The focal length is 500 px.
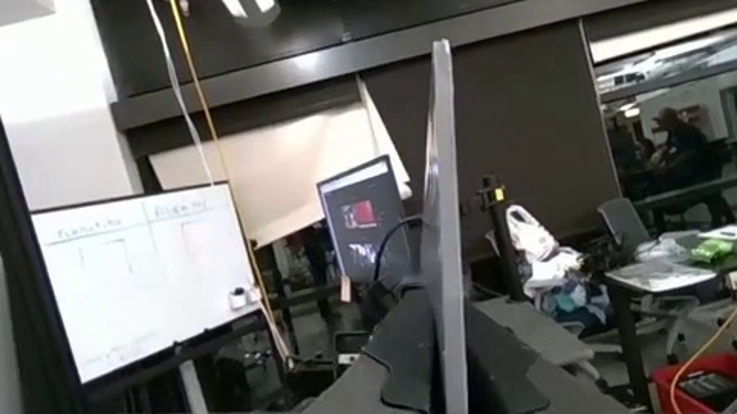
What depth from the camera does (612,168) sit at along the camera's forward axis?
3.174 m

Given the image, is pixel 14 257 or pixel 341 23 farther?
pixel 341 23

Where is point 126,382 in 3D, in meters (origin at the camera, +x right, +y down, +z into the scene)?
(-1.186, 0.864, 2.446)

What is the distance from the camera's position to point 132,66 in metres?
3.294

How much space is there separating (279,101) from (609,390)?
2.617 metres

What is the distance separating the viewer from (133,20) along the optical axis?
3305 mm

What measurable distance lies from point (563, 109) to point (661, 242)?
1.080 m

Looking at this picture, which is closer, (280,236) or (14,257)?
(14,257)

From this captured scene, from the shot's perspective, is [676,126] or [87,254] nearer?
[87,254]

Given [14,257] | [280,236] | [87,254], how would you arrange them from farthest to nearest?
[280,236], [87,254], [14,257]

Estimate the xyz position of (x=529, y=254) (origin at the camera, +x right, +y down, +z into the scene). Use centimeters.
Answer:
(96.0, 28.2, 289.7)

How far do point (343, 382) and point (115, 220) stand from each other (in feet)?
8.899

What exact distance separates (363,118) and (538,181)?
1.203 m

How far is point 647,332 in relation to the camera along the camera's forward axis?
3087 mm

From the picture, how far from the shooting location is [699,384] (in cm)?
221.2

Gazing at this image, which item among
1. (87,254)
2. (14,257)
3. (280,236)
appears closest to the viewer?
(14,257)

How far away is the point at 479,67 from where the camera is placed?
3179mm

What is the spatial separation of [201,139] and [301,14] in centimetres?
103.4

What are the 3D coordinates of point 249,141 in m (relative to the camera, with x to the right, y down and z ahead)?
(-0.755, -0.419, 3.251)

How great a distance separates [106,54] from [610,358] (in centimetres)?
373.8

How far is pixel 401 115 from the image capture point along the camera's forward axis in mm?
3222

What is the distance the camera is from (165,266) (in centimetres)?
266.3

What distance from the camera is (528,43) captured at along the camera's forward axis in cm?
319.6
